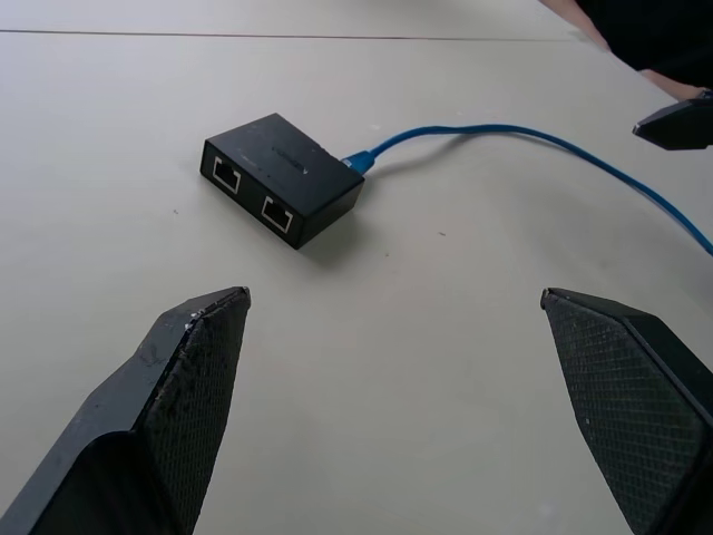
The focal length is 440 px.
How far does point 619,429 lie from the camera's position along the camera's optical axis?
0.235 feet

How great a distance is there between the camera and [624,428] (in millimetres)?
70

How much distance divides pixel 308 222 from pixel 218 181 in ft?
0.157

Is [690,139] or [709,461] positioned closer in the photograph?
[709,461]

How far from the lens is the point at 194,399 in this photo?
0.229 feet

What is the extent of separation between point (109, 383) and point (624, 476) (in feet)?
0.267

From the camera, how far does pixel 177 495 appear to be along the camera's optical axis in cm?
6.4

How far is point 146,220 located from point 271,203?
5.0 centimetres

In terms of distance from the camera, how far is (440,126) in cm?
29.1

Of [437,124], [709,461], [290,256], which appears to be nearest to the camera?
[709,461]

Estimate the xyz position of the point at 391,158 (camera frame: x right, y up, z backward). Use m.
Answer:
(0.021, 0.065, -0.256)

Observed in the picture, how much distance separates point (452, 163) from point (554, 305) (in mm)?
196

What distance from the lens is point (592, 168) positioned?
34.6 cm

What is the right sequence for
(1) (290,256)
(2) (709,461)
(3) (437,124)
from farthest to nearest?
1. (3) (437,124)
2. (1) (290,256)
3. (2) (709,461)

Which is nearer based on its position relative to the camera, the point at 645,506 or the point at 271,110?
the point at 645,506

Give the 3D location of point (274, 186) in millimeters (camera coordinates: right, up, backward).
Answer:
(-34, 35, -183)

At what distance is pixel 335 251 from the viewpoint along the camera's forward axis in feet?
0.657

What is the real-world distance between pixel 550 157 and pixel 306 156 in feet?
0.715

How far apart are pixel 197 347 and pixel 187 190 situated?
13.9 cm

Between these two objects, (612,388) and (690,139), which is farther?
(690,139)

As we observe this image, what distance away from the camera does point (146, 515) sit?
6.1 centimetres

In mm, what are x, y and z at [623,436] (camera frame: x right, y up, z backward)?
(44, -27, -71)

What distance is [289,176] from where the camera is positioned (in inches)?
7.48
